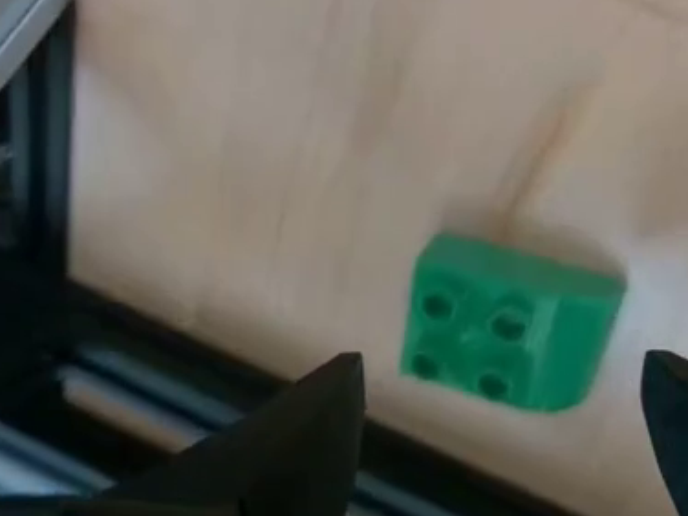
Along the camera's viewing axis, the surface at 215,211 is 16.8 cm out.
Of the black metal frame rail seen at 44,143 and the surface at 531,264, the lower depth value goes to the surface at 531,264.
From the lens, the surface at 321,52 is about 13.9 cm away.
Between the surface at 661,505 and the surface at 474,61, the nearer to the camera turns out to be the surface at 474,61.
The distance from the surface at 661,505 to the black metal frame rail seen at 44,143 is 19.7 cm.
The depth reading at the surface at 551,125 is 12.4 cm.
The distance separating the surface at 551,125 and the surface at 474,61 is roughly 2.2 cm.
